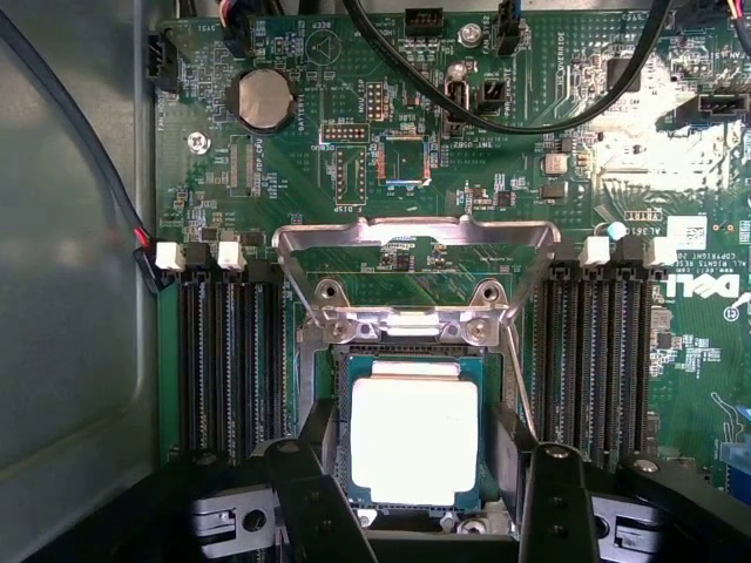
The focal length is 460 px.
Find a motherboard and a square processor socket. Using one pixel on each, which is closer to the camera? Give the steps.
Motherboard: at (345, 147), depth: about 16.2 cm
Square processor socket: at (415, 413), depth: about 13.2 cm
Depths: 13.2 < 16.2
Answer: square processor socket
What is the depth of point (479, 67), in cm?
15.8
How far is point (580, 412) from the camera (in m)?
0.160
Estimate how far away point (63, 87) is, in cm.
11.9
